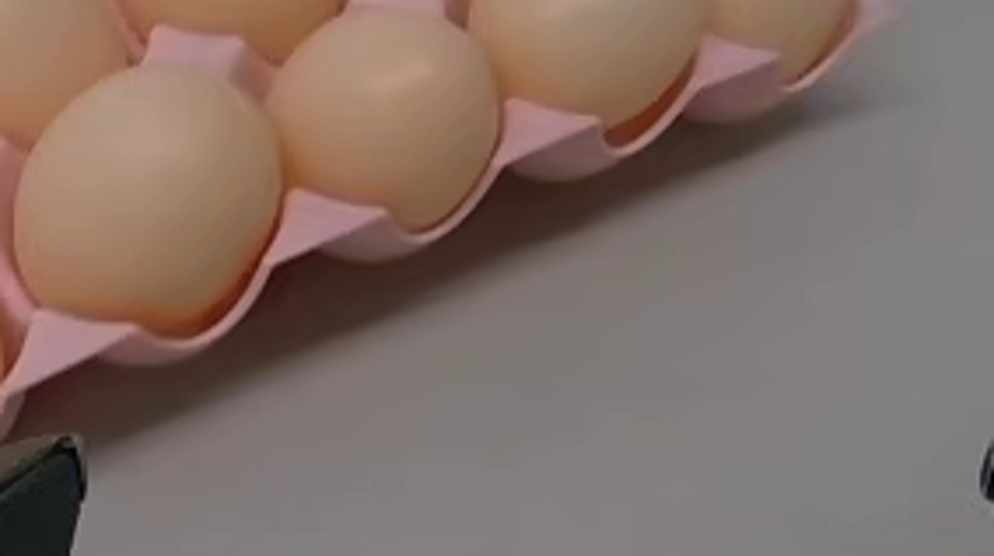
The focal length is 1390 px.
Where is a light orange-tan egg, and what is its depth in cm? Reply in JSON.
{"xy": [152, 183], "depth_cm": 20.9}
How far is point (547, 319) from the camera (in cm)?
25.3
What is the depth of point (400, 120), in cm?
22.1
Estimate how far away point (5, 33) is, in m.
0.231
